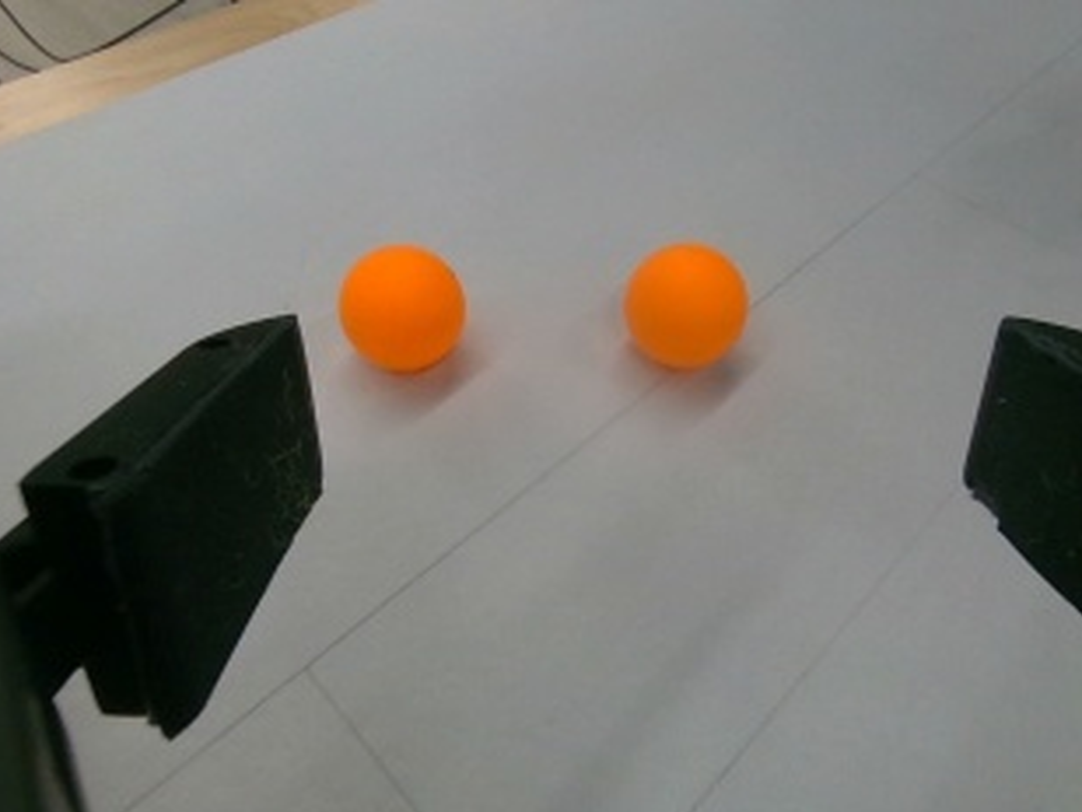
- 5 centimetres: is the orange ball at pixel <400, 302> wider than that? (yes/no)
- No
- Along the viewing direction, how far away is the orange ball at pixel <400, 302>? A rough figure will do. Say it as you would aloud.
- Twenty-three centimetres
